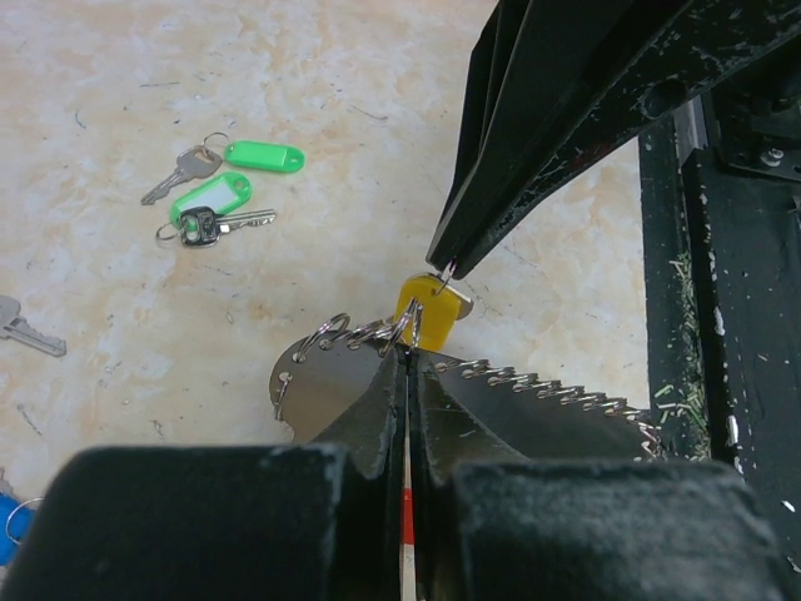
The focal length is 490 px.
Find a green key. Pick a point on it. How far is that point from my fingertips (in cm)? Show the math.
Where the fingertips would meet: pixel (409, 364), depth: about 14.9 cm
Green key: pixel (259, 155), depth: about 29.8 cm
Ahead = object depth - fingertip depth = 29.8 - 14.9 = 14.9 cm
Right of the fingertips: about -9.1 cm
Down from the fingertips: about -10.8 cm
Distance = sqrt(ahead^2 + right^2 + down^2) = sqrt(14.9^2 + (-9.1)^2 + (-10.8)^2) = 20.5 cm
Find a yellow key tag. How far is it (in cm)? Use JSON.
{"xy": [443, 307], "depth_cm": 16.4}
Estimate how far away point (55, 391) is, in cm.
22.2
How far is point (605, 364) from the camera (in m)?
0.26
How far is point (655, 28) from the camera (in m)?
0.10
